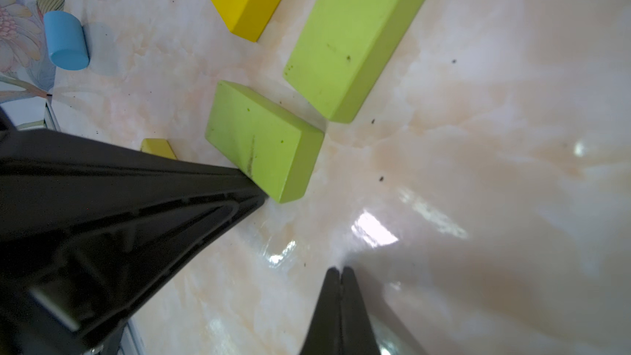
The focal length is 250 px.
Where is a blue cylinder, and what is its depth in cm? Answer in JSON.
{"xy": [68, 54], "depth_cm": 26.3}
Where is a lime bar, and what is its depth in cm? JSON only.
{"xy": [272, 145], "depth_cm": 10.0}
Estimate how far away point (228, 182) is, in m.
0.101
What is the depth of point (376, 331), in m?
0.092
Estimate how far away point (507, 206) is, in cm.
7.1
